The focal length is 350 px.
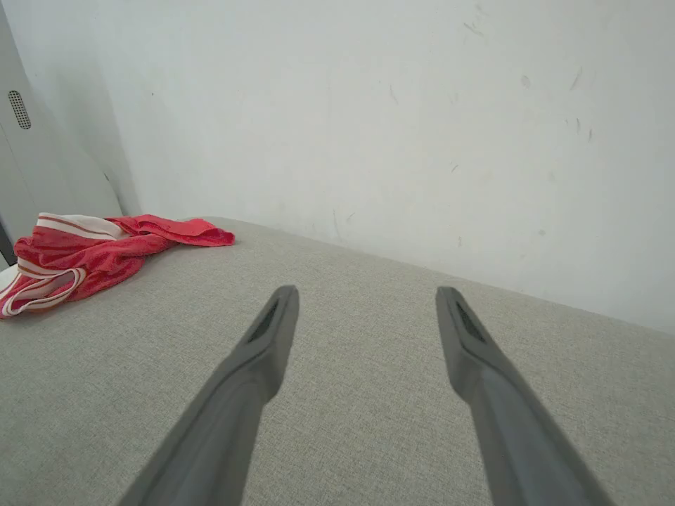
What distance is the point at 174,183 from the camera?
102.1 cm

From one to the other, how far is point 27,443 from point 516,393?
361mm

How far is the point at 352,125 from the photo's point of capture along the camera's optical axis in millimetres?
643

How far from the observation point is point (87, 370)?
321 millimetres

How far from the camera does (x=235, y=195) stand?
0.897 metres

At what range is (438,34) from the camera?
510 mm

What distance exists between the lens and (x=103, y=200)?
1.145 metres

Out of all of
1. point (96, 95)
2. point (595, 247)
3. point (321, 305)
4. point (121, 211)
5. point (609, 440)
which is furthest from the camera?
point (121, 211)

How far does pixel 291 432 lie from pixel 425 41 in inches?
21.71

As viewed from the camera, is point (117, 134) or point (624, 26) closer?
point (624, 26)

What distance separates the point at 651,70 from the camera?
15.16 inches

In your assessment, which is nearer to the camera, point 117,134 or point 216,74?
point 216,74

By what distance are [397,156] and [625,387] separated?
0.476 m

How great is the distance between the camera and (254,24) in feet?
2.239

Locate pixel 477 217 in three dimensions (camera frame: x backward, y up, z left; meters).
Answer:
(-0.571, 0.061, -0.238)

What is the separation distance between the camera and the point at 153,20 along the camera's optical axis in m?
0.828

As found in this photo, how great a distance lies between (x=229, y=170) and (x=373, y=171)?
395 mm

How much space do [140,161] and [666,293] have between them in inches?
49.74

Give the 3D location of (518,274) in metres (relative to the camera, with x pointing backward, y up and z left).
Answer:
(-0.563, -0.036, -0.311)

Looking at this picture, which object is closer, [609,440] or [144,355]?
[609,440]

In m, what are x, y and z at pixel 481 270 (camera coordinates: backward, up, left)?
(-0.599, -0.031, -0.261)

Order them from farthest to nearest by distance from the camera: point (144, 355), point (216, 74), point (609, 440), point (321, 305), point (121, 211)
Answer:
point (121, 211) → point (216, 74) → point (321, 305) → point (144, 355) → point (609, 440)

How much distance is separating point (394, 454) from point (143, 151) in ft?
3.597
